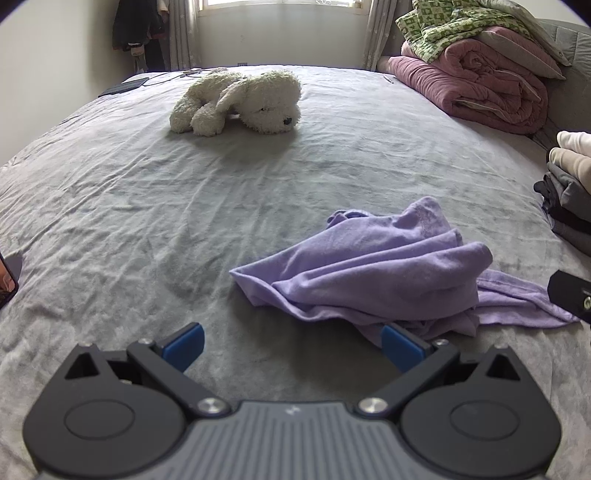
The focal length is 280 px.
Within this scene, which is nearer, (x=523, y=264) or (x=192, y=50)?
(x=523, y=264)

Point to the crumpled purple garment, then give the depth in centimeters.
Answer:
(369,266), 18.1 centimeters

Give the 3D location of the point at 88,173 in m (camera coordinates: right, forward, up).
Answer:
(-0.370, 0.385, 0.159)

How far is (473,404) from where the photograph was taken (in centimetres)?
5.1

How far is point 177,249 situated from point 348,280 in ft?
0.563

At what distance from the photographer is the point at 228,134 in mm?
460

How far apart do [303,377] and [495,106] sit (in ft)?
3.398

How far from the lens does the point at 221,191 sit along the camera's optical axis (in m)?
0.334

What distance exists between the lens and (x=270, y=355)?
0.624 feet

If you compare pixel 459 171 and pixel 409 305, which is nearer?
pixel 409 305

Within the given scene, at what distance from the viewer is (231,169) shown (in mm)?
371

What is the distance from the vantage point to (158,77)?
110.3 cm

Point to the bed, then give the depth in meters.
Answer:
[129, 222], 0.290 meters

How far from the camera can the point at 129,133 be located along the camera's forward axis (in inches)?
20.24

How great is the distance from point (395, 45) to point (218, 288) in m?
2.447

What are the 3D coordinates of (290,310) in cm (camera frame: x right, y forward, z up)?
(-0.1, 19.5, -3.6)

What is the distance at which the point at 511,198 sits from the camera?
1.201 ft

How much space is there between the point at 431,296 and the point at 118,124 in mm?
816

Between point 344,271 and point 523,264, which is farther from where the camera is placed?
point 523,264
